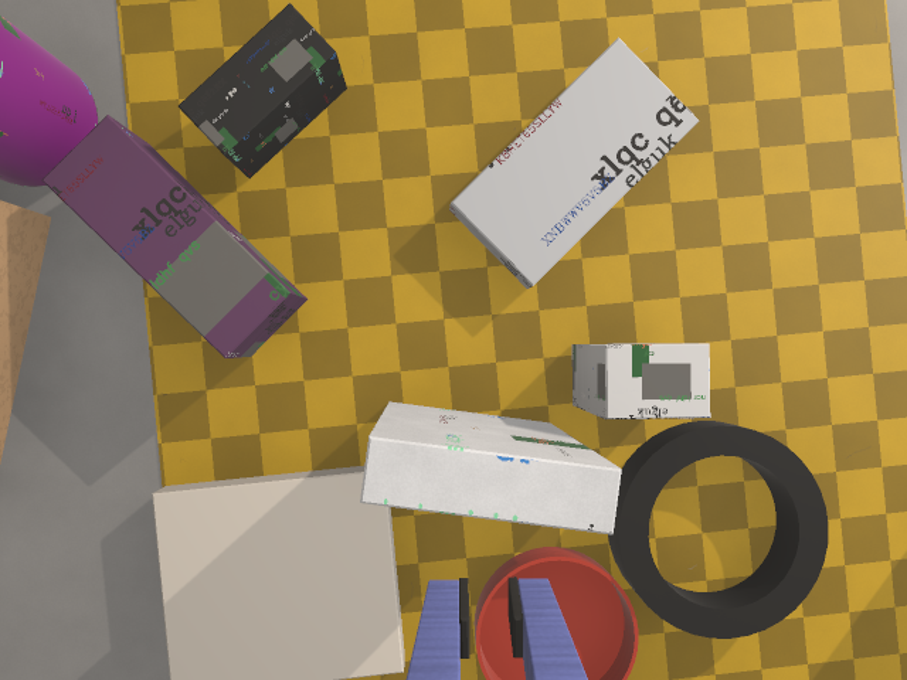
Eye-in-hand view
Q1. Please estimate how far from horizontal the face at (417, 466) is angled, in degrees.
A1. 0°

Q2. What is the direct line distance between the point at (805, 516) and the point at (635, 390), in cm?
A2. 12.8 centimetres

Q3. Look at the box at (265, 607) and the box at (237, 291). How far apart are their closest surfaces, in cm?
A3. 6.2 centimetres

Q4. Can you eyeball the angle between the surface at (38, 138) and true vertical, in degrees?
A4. 0°

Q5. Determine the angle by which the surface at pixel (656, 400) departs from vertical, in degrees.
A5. 90°

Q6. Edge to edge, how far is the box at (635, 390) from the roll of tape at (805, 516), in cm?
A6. 1.4 centimetres

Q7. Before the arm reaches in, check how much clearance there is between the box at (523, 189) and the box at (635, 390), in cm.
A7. 3.7 centimetres

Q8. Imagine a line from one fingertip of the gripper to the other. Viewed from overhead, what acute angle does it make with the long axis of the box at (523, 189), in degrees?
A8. 44°

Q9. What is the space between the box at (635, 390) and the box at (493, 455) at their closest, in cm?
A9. 1.5 centimetres

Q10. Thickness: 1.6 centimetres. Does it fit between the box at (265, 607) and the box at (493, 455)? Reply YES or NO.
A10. NO

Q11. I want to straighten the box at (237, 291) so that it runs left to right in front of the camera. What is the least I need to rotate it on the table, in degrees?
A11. 44°

